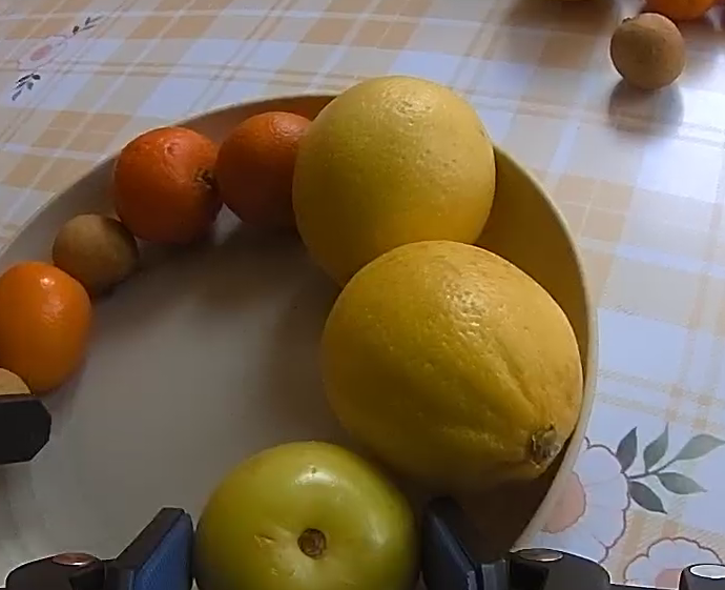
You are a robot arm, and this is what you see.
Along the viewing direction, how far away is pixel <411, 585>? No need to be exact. I'd estimate 13cm.
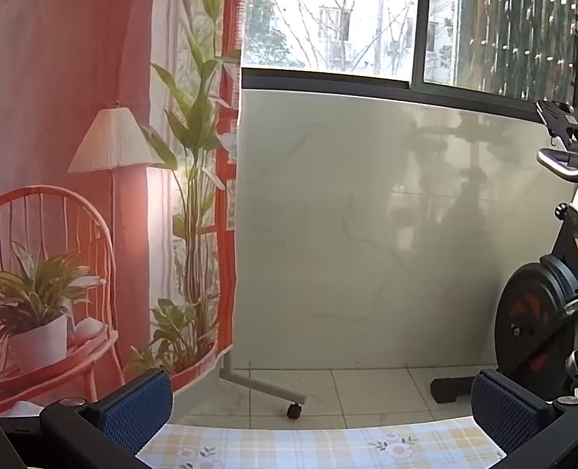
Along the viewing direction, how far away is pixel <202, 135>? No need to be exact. I'd estimate 116cm.
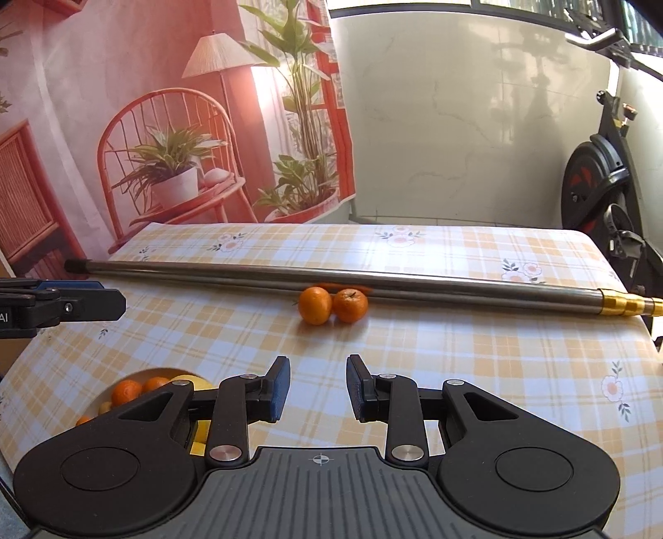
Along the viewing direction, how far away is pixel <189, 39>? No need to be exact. I'd estimate 58cm.
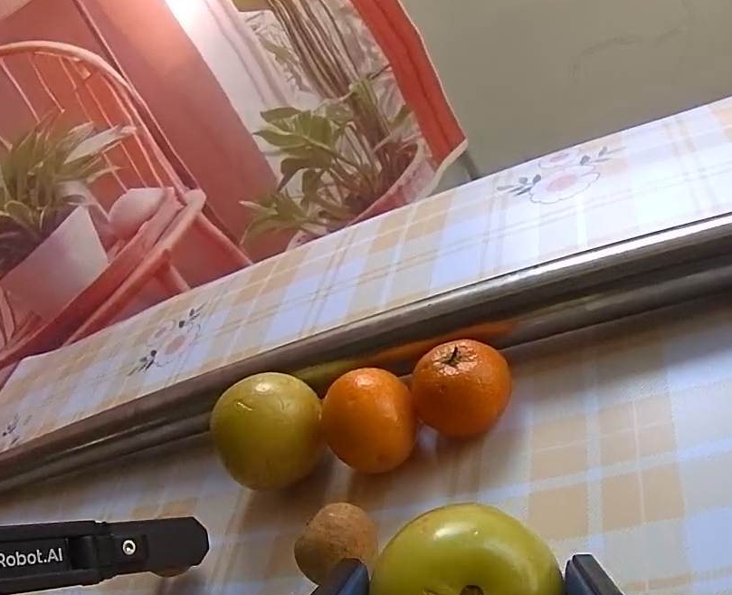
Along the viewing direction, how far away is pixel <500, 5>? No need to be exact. I'd estimate 121cm.
